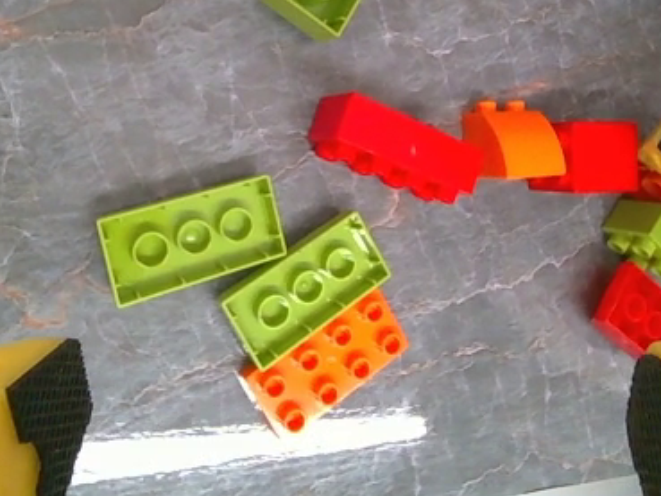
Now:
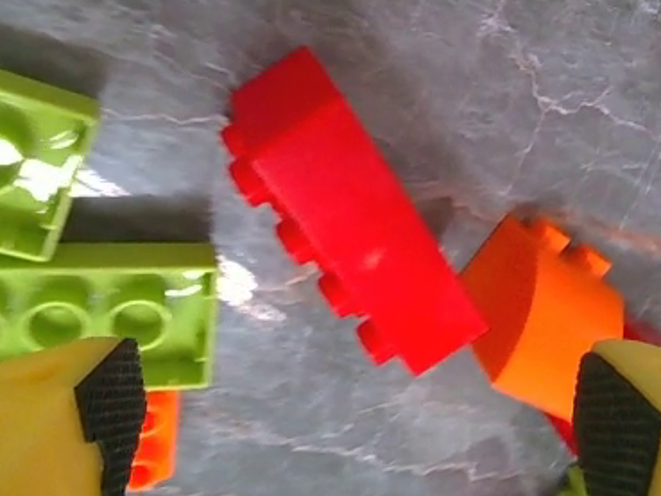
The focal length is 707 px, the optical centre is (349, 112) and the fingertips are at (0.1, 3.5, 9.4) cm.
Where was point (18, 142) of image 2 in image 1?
[242, 208]
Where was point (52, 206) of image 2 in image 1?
[274, 226]
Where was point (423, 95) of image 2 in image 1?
[384, 85]
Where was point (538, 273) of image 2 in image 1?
[492, 125]
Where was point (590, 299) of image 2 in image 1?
[526, 122]
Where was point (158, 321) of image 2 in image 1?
[347, 261]
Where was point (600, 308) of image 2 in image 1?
[535, 123]
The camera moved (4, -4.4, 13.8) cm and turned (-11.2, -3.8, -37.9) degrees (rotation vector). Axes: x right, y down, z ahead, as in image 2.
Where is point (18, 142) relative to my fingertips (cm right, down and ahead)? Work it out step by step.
In image 1: (242, 208)
Lens distortion: small
Without the rotation = (242, 208) rotated by (11.2, 3.8, 37.9) degrees = (294, 8)
Parallax in x = 294 - 18 = 276 px
Pixels from centre = 294 - 349 = -55 px
Depth = (focal length * move right - pixels from centre * move ahead) / parallax = (707 * 4 - (-55) * 13.8) / 276 = (2828 - (-759)) / 276 = 3587 / 276 = 13.0 cm
Right of the camera = (x - centre x) * depth / focal length = (18 - 349) * 13.0 / 707 = -6.1 cm
Down from the camera = (y - centre y) * depth / focal length = (142 - 112) * 13.0 / 707 = 0.6 cm
From the fingertips = (right, down, depth) - fingertips = (-6.1, 0.6, 13.0) - (0.1, 3.5, 9.4) = (-6.2, -2.9, 3.6) cm
Between the fingers? no
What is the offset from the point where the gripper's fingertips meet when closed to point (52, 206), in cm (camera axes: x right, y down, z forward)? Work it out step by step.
In image 1: (274, 226)
Lens distortion: small
Without the rotation = (274, 226) rotated by (11.2, 3.8, 37.9) degrees = (309, 42)
Parallax in x = 309 - 52 = 257 px
Pixels from centre = 309 - 349 = -40 px
Depth = (focal length * move right - pixels from centre * move ahead) / parallax = (707 * 4 - (-40) * 13.8) / 257 = (2828 - (-552)) / 257 = 3380 / 257 = 13.2 cm
Right of the camera = (x - centre x) * depth / focal length = (52 - 349) * 13.2 / 707 = -5.5 cm
Down from the camera = (y - centre y) * depth / focal length = (206 - 112) * 13.2 / 707 = 1.8 cm
From the fingertips = (right, down, depth) - fingertips = (-5.5, 1.8, 13.2) - (0.1, 3.5, 9.4) = (-5.6, -1.7, 3.8) cm
Between the fingers? no
